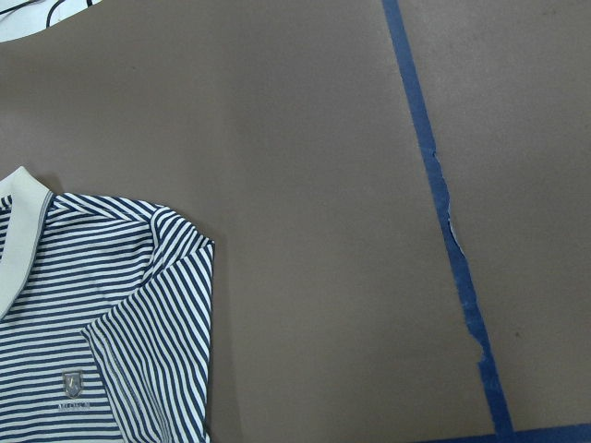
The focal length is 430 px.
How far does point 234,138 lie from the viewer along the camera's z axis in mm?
327

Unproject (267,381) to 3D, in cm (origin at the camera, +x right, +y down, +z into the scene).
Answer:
(-2.0, 11.2, 29.5)

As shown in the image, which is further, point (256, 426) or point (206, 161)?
point (206, 161)

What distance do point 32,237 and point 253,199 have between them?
0.203 meters

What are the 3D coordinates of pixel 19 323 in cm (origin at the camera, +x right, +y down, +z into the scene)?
(-23.8, 8.9, 36.6)

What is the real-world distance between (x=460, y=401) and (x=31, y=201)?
366 mm

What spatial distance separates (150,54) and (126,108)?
0.164 feet

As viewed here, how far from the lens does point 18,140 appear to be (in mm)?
400

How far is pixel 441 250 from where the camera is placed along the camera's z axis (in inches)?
10.63

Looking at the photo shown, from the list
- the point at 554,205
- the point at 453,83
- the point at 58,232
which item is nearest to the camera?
the point at 554,205

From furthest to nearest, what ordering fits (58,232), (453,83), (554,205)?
(58,232)
(453,83)
(554,205)

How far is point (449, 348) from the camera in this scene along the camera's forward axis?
0.261m

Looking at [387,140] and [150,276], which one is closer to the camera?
[387,140]

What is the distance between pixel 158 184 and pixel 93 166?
6.9 centimetres

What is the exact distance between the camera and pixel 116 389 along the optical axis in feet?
1.080

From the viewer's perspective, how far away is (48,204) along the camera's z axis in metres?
0.364

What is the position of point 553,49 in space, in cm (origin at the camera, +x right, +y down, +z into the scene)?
(15.9, -10.6, 26.4)

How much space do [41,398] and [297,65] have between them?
1.107 feet

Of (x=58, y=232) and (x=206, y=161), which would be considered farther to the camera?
(x=58, y=232)

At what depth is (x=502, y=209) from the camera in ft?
0.858

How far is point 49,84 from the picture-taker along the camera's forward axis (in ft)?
1.297

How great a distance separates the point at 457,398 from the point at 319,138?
19.0cm

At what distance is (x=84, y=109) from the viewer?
379mm
